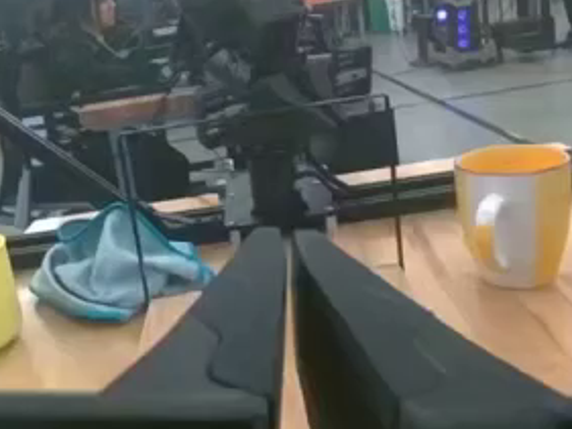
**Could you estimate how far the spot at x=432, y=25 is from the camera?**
approximately 490 centimeters

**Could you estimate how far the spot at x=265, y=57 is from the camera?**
approximately 59 centimeters

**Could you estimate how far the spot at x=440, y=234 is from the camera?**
approximately 70 centimeters

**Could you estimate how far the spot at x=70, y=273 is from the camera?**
approximately 62 centimeters

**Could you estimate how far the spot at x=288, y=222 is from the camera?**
approximately 73 centimeters

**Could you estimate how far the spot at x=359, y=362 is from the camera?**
approximately 7 centimeters

